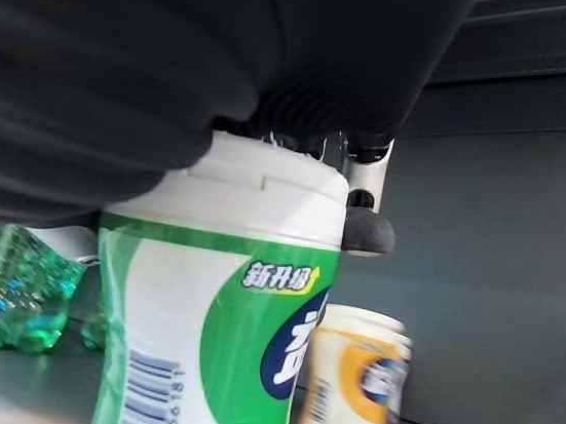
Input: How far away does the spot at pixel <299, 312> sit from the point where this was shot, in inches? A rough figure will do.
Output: Approximately 3 inches.
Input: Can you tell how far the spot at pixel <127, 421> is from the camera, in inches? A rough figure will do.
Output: Approximately 3 inches.
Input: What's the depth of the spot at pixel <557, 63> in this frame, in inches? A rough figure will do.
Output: Approximately 12 inches.
